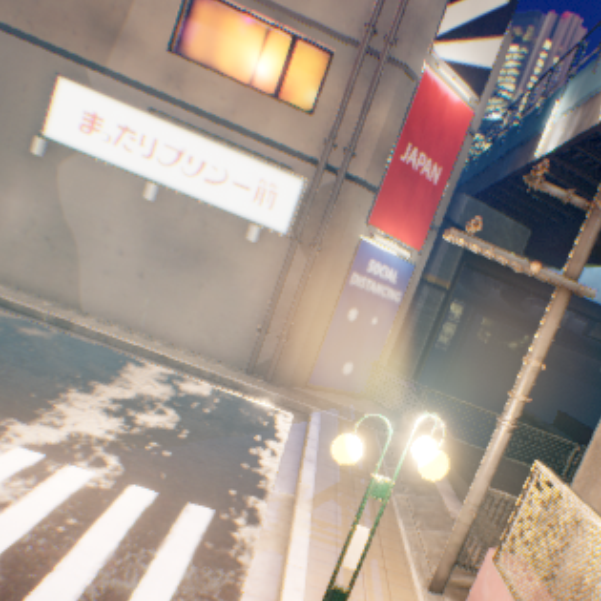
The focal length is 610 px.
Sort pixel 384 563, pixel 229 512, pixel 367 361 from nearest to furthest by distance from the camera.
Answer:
pixel 384 563, pixel 229 512, pixel 367 361

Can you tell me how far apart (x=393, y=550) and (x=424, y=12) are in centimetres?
1368

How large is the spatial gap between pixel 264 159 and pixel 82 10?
5147 millimetres

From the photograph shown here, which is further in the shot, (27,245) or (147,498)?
(27,245)

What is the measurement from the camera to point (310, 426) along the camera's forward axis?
43.9ft

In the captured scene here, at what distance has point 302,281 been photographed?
16.5m

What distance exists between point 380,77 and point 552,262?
16834 millimetres

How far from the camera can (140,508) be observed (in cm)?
750

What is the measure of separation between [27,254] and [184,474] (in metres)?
10.3

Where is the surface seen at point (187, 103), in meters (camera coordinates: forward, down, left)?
(16.92, -4.65, 2.59)

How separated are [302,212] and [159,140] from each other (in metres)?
3.82

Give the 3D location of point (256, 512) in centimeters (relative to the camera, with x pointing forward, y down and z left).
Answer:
(841, 299, 61)

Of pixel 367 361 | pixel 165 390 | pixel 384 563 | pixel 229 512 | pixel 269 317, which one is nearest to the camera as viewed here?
pixel 384 563

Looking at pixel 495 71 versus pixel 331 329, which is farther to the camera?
pixel 495 71

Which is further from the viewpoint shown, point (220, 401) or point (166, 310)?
point (166, 310)

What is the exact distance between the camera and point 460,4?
56.2 feet

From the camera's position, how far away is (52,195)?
56.4 feet

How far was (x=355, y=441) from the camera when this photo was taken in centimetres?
535

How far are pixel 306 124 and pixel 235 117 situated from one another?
68.9 inches

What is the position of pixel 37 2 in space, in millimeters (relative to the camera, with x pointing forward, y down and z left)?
(17047, -6687, 5907)

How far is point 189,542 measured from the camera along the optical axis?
22.9ft

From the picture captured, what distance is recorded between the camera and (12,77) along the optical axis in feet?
56.2

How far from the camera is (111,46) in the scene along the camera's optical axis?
1698cm
